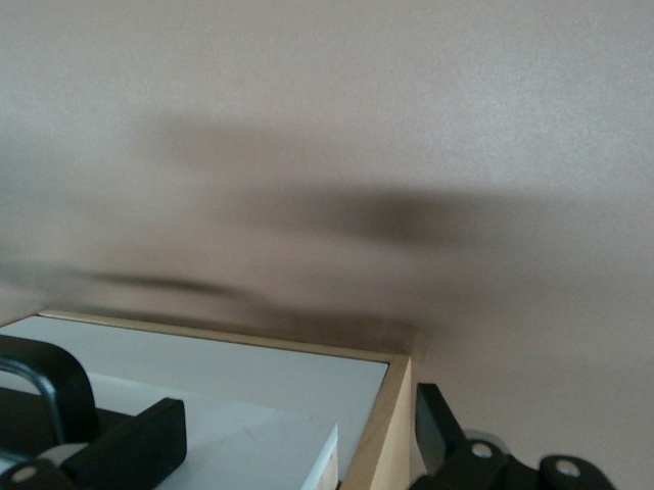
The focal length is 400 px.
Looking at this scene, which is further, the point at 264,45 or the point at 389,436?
the point at 264,45

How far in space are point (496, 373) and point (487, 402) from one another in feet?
0.069

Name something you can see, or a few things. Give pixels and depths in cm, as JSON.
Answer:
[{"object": "panel", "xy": [204, 439], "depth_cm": 16.0}]

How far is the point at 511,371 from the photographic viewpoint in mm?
236

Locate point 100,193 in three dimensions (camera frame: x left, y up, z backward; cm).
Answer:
(18.0, 4.2, -30.9)

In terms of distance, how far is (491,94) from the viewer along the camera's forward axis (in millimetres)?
209

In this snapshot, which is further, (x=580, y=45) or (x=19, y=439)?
(x=580, y=45)

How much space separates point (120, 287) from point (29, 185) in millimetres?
120

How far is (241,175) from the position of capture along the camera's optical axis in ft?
0.874

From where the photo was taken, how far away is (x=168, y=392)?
0.137m

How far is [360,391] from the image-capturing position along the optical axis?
209 millimetres

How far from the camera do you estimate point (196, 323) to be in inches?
11.98

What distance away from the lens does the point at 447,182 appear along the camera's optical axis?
0.740 feet

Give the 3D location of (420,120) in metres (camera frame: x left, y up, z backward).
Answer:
(-0.051, 0.071, -0.223)

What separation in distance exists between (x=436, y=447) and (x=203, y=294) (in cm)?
22.0

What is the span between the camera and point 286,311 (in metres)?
0.276

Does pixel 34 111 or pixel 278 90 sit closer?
pixel 278 90

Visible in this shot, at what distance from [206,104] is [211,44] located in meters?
0.038
